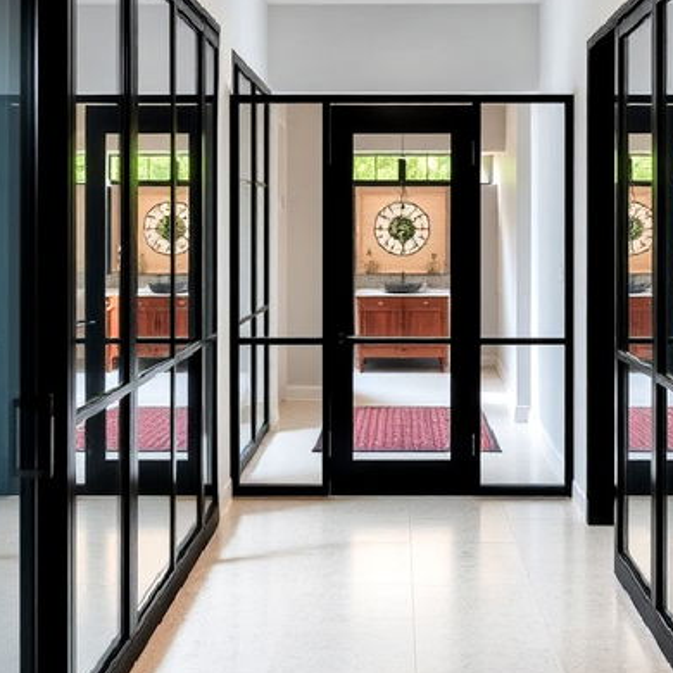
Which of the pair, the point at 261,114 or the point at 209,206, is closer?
the point at 209,206

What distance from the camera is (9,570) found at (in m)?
2.59

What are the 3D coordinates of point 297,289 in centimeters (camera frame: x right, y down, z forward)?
(-20, -25, 579)

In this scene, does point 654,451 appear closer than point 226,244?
Yes

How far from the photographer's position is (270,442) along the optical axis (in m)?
5.94

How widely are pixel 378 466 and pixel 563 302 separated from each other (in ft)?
4.10

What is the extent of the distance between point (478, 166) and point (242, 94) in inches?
50.8

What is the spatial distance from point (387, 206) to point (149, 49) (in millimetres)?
2248

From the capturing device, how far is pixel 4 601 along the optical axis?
257 centimetres

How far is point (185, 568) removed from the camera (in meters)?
4.34

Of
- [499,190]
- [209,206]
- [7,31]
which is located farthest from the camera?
[499,190]

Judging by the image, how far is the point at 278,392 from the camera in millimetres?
5896

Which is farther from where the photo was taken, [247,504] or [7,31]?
[247,504]

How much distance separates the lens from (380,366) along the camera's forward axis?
5624mm

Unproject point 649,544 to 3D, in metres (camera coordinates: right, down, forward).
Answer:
(1.09, 0.72, 3.87)

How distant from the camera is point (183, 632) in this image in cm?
381

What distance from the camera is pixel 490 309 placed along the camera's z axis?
221 inches

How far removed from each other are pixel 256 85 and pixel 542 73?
1.75 meters

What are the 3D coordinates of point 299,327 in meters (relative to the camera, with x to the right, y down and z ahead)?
(-0.19, -0.05, 5.76)

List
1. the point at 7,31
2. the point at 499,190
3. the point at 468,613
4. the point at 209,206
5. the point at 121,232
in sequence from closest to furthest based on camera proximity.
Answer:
the point at 7,31, the point at 121,232, the point at 468,613, the point at 209,206, the point at 499,190

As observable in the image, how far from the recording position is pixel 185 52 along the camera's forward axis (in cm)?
418

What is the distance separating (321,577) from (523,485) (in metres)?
1.65

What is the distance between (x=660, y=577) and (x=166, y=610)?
1.69m
